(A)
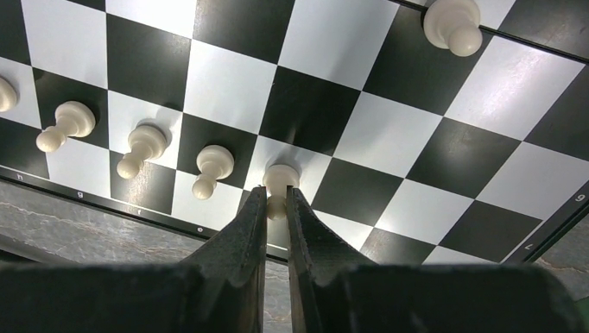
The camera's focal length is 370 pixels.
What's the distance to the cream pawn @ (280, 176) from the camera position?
Around 6.0 in.

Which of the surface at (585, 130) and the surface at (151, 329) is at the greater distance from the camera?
The surface at (585, 130).

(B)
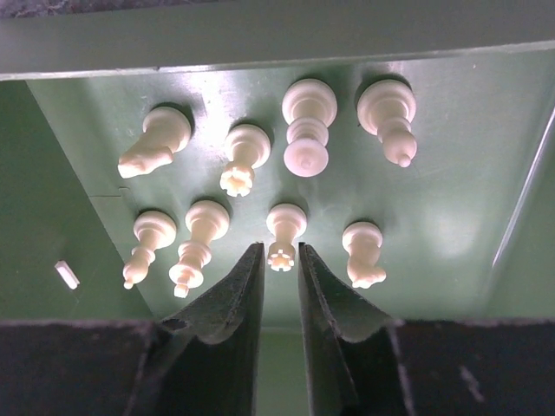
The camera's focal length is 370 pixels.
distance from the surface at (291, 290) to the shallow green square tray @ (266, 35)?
Around 5.9 in.

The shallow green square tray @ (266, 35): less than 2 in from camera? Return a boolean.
False

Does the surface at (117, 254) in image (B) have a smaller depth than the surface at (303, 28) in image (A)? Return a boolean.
False

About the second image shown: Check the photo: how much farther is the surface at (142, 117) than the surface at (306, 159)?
Around 1.6 in.

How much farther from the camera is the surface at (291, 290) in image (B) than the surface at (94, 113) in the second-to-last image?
2.0 in.

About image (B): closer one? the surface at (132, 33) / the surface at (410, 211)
The surface at (132, 33).

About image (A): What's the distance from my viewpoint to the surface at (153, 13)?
Around 4.9 in.

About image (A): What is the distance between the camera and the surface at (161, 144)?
Around 6.1 in.

